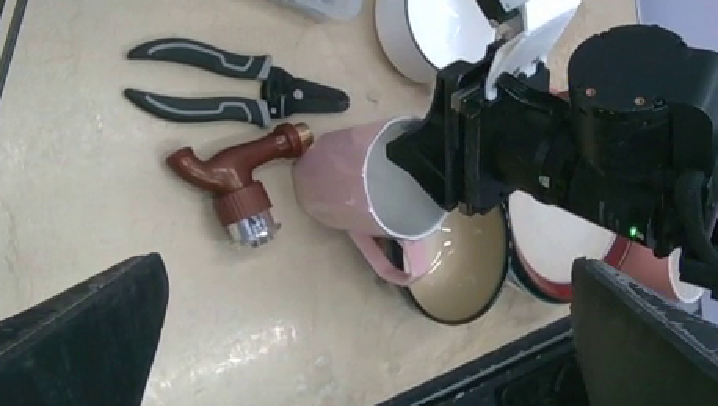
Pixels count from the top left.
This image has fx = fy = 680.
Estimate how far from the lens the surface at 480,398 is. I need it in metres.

about 0.648m

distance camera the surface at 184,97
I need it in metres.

about 0.474m

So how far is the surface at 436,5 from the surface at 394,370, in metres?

about 0.324m

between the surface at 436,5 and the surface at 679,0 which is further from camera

the surface at 679,0

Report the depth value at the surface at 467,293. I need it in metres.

about 0.575m

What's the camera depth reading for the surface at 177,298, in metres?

about 0.483m

